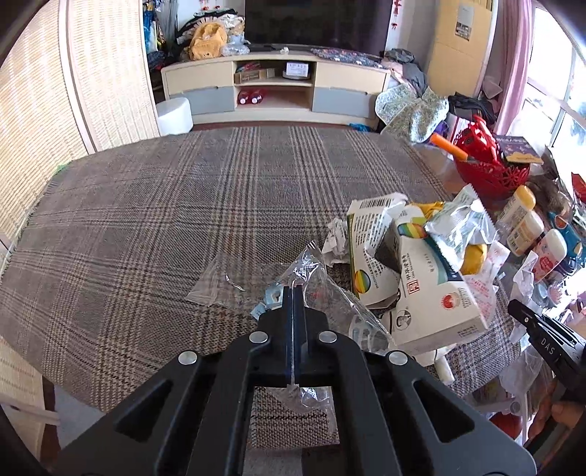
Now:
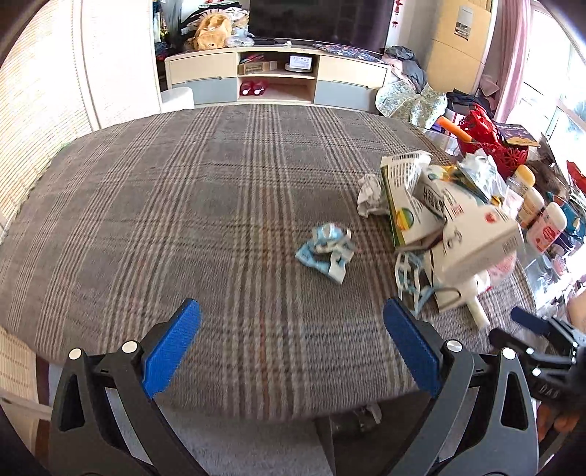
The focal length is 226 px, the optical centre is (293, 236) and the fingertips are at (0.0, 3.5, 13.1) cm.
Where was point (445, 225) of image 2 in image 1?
[398, 299]
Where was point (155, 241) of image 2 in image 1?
[133, 289]
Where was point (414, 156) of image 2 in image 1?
[384, 204]
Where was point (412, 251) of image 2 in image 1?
[370, 310]
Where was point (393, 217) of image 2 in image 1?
[353, 276]
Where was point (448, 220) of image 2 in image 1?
[401, 296]
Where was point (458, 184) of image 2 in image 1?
[427, 243]
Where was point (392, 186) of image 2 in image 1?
[354, 242]
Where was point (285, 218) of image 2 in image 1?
[247, 271]
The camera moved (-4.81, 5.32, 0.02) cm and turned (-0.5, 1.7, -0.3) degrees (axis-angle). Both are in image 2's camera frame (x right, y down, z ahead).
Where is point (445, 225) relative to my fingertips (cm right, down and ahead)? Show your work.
Match in image 1: (398, 299)
Lens distortion: too large to triangulate
Depth by eye ≈ 14.7 cm
Right of the camera ≈ 11.8 cm
Down from the camera ≈ -0.9 cm
From the fingertips = (right, down, depth) − fingertips = (11.8, -0.9, 14.7) − (0.0, 3.5, 13.1) = (11.8, -4.4, 1.6) cm
Between the fingers? no
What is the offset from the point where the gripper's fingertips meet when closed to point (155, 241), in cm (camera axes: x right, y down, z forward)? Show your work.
Match in image 1: (133, 289)
Lens distortion: too large to triangulate
Depth by eye ≈ 19.8 cm
Right of the camera ≈ -14.0 cm
Down from the camera ≈ 0.5 cm
From the fingertips = (right, down, depth) − fingertips = (-14.0, 0.5, 19.8) − (0.0, 3.5, 13.1) = (-14.0, -3.0, 6.7) cm
Between the fingers? no
